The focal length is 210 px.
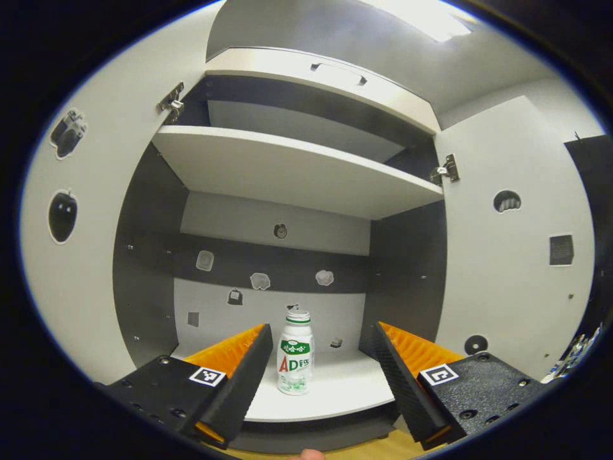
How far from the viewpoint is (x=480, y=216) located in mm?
233

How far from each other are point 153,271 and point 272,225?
30.4 centimetres

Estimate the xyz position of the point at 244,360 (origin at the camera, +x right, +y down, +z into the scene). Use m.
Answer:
(-0.038, 0.084, 0.092)

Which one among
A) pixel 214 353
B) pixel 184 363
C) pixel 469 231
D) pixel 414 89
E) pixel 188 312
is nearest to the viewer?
pixel 184 363

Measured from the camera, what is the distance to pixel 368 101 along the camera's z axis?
0.956 ft

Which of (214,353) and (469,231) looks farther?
(469,231)

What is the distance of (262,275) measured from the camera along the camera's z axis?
0.48 metres

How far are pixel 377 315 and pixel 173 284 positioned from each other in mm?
521

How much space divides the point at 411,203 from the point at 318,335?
17.65 inches

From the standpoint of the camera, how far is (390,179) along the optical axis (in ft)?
0.98

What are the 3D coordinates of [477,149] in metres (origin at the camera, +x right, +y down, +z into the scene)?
(0.292, -0.164, 0.234)

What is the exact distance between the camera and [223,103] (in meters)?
0.33

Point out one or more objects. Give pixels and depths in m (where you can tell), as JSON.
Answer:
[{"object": "bottle", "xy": [295, 351], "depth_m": 0.270}, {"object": "shelf", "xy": [331, 396]}]

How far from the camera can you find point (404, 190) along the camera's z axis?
1.090 feet

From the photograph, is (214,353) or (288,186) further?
(288,186)

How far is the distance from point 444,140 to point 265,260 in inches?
19.99

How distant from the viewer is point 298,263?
0.51 meters

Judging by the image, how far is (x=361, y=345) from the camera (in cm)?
50.3
